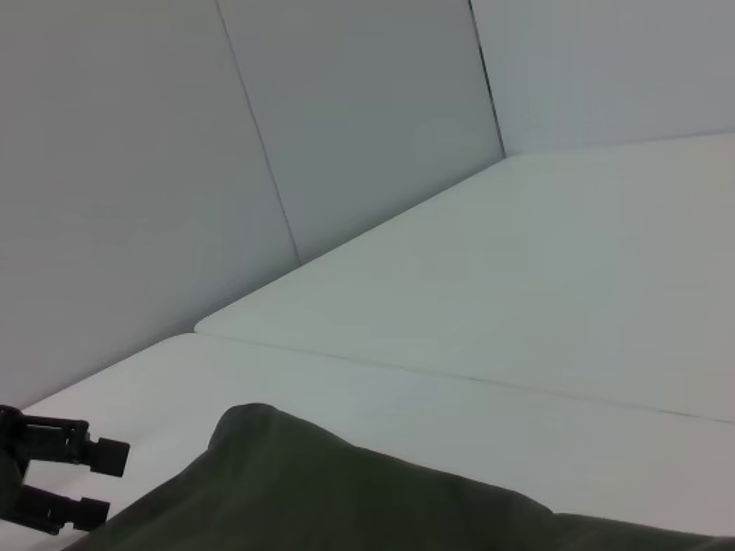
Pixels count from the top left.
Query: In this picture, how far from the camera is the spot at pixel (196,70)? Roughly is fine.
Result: 94 centimetres
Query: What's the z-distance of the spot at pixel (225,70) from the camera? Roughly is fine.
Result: 97 centimetres
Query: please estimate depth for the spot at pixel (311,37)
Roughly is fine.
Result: 104 centimetres
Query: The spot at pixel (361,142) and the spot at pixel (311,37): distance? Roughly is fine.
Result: 15 centimetres
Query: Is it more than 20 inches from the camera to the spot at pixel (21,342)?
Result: yes
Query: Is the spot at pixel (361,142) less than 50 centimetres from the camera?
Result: no
